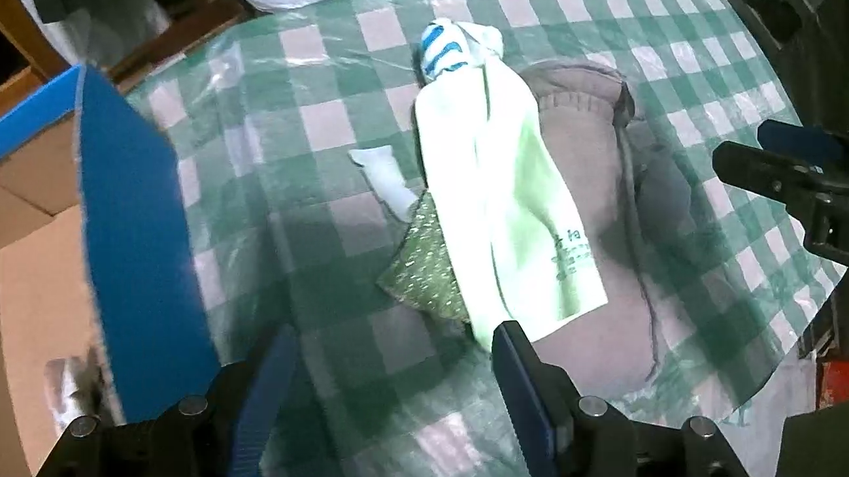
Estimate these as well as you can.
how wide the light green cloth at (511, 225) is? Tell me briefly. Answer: The light green cloth at (511, 225) has a width of 72 millimetres.
